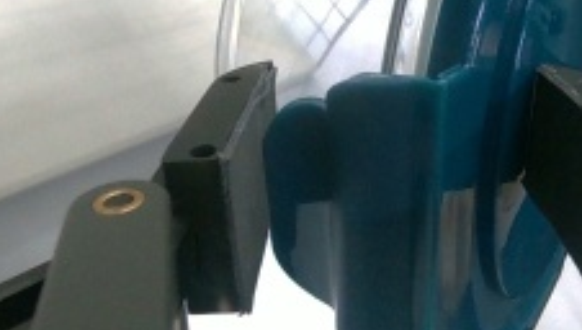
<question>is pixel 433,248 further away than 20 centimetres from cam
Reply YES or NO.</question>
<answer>NO</answer>
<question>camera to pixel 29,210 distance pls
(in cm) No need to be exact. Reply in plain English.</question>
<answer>I'd estimate 30 centimetres.</answer>
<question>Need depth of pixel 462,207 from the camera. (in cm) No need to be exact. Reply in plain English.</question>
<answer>The camera is 10 centimetres from pixel 462,207.</answer>
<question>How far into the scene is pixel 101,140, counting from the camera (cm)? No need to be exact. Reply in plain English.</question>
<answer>It's 32 centimetres away.</answer>
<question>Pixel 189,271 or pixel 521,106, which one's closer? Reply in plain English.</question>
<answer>Pixel 189,271 is nearer the lens.</answer>
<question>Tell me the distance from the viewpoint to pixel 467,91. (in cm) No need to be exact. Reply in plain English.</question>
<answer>Looks like 9 centimetres.</answer>
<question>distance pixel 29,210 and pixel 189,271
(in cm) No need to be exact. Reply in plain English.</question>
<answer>That's roughly 24 centimetres.</answer>
